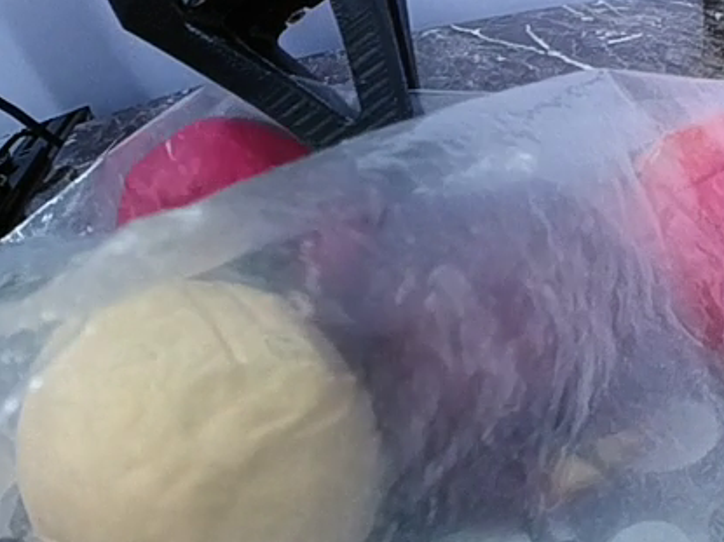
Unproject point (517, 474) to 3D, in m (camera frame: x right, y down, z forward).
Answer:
(0.038, 0.048, 0.135)

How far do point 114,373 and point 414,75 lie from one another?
9.8 centimetres

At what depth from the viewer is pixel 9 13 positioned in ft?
1.52

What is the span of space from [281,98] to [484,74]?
0.28 m

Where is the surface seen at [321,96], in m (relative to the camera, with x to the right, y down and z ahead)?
(-0.009, -0.042, 0.140)

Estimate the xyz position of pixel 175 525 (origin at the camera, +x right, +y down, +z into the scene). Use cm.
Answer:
(-2.8, 3.9, 8.3)

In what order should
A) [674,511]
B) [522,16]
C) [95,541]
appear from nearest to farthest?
[95,541] < [674,511] < [522,16]

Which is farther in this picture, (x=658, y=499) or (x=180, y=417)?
(x=658, y=499)

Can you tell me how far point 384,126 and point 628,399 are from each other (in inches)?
3.62

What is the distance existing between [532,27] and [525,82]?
0.14 meters

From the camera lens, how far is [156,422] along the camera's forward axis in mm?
87

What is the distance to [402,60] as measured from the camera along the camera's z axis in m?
0.13

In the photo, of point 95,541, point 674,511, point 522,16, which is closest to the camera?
point 95,541

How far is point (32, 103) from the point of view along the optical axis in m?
0.52

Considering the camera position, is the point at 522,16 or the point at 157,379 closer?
the point at 157,379

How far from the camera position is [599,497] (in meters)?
0.13

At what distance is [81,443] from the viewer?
0.275 feet

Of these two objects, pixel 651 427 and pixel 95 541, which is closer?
pixel 95 541

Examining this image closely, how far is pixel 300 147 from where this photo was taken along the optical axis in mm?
149

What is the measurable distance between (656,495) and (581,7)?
1.654 feet

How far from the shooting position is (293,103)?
13.8 centimetres

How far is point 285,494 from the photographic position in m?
0.09

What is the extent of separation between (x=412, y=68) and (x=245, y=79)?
0.04 m
